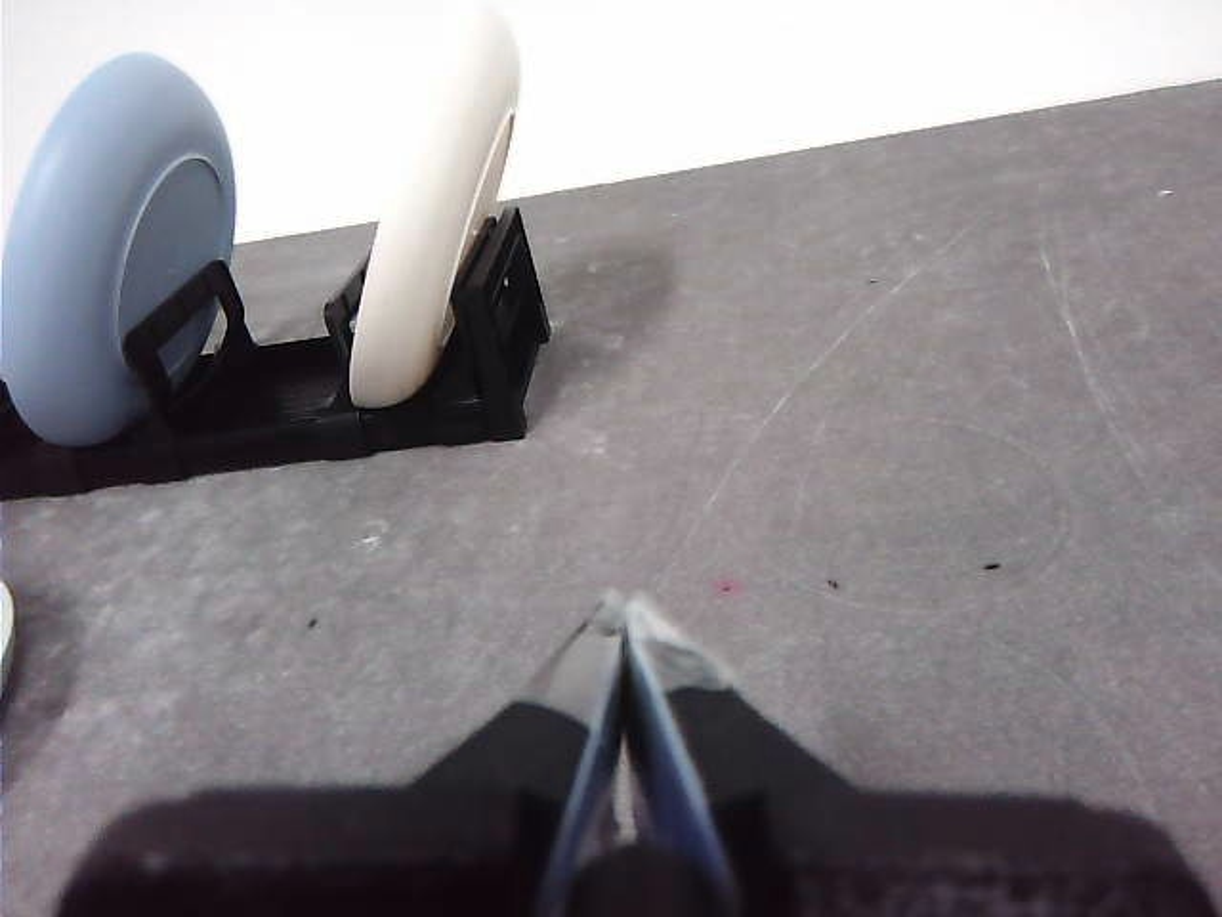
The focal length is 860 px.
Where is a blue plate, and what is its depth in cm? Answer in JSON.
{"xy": [125, 201], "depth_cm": 37.9}
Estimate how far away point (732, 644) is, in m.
0.288
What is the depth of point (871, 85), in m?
0.702
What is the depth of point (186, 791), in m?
0.278
